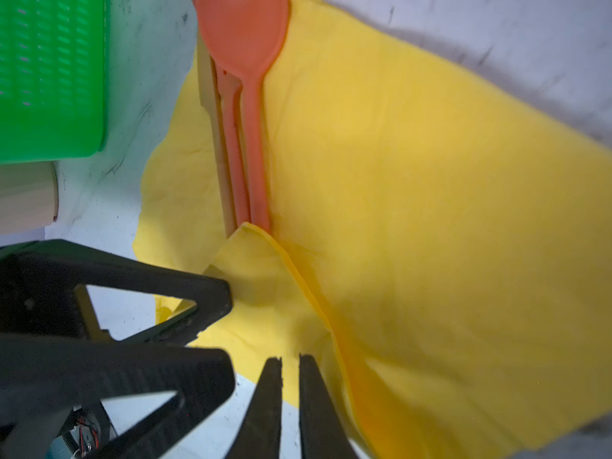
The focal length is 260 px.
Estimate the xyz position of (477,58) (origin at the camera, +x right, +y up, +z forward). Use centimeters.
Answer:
(4.5, 4.3, 7.1)

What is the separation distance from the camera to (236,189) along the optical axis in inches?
4.79

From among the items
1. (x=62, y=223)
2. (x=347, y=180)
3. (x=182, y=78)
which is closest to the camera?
(x=347, y=180)

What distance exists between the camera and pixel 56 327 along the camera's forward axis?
9.7 cm

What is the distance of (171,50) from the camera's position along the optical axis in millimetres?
157

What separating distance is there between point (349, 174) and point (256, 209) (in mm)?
45

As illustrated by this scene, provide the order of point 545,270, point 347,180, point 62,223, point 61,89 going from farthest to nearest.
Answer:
point 62,223
point 61,89
point 347,180
point 545,270

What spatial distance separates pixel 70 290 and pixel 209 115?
97mm

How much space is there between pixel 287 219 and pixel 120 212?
20.1 centimetres

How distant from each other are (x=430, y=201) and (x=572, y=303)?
0.120ft

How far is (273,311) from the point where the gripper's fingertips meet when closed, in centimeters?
2.1

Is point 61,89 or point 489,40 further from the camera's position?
point 61,89

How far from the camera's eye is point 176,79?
15.6cm

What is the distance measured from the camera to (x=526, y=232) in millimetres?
66

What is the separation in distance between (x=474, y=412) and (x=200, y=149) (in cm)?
15.5

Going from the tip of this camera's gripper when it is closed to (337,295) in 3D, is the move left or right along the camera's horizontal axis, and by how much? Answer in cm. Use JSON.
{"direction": "right", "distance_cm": 2.0}

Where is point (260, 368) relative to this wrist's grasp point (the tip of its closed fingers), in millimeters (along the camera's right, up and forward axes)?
(-12, -10, 20)

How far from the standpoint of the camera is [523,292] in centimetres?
6.8

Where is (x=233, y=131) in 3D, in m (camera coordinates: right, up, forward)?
(-0.035, 0.045, 0.121)

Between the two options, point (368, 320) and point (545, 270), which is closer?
point (545, 270)

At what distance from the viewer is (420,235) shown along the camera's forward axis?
7.9 cm

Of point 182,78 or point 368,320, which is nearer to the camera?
point 368,320

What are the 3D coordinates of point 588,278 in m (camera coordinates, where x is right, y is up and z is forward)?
(0.063, -0.010, 0.063)

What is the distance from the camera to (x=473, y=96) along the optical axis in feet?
0.23

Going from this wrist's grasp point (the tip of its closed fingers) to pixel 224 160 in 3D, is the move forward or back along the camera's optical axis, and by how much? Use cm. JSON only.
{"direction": "forward", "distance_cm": 3.1}

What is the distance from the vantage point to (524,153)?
6.5 cm
